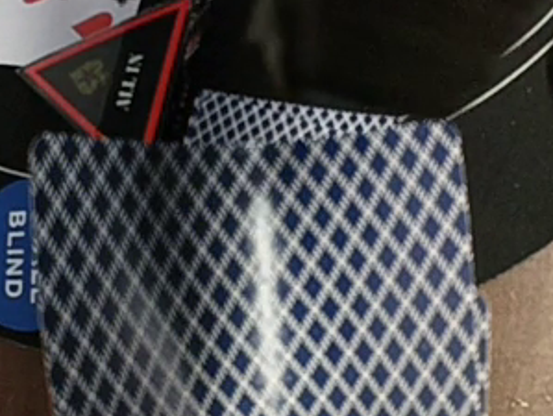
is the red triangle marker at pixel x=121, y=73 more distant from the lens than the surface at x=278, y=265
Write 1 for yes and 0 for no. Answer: 1
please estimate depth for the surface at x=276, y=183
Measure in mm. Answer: 71 mm
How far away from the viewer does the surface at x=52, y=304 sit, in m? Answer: 0.062 m
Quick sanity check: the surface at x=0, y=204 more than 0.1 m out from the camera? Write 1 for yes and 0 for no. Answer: 1
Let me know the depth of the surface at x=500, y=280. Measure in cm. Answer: 16.2 cm
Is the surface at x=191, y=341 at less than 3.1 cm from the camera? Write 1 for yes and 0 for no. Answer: 0
